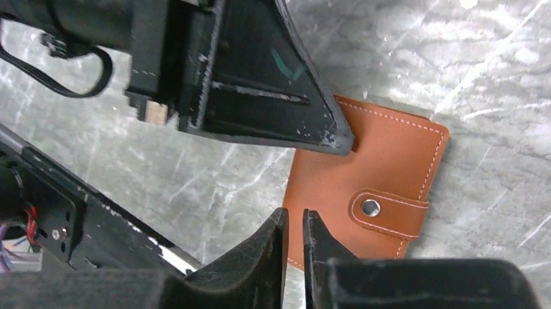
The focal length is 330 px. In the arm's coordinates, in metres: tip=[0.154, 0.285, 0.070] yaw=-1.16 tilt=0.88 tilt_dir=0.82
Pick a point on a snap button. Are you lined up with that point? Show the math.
Snap button: at (371, 208)
Spot straight below the gripper: (335, 201)
Gap right in the picture: about 0.021 m
Gap up in the picture: about -0.002 m
Picture right, in the arm's axes = (cos(yaw), sin(yaw)) = (cos(-1.16), sin(-1.16)) = (0.399, -0.917)
Picture up, in the arm's axes = (-sin(yaw), cos(yaw)) = (0.917, 0.399)
Move = gap right * picture right + gap up * picture up = 0.021 * (0.399, -0.917) + (-0.002) * (0.917, 0.399) = (0.007, -0.020) m
Target = tip + move = (0.154, 0.285) + (0.007, -0.020) = (0.161, 0.265) m
Distance to move = sqrt(0.007^2 + (-0.020)^2) = 0.021 m
Lined up (within 0.02 m)? 0.021 >= 0.02, so no
